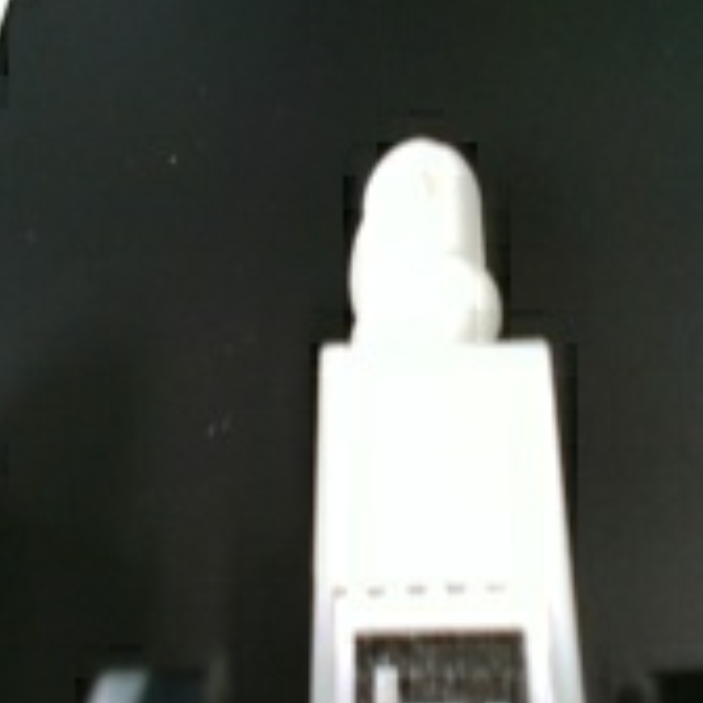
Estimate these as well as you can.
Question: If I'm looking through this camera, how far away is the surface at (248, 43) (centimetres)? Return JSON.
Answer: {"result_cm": 15}

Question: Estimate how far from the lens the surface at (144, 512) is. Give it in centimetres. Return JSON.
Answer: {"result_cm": 12}

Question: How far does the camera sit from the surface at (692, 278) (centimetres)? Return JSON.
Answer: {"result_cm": 13}

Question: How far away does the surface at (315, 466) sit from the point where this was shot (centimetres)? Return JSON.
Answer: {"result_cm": 12}

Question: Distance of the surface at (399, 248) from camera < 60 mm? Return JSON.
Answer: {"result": false}

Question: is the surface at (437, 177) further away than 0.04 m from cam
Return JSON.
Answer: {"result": true}

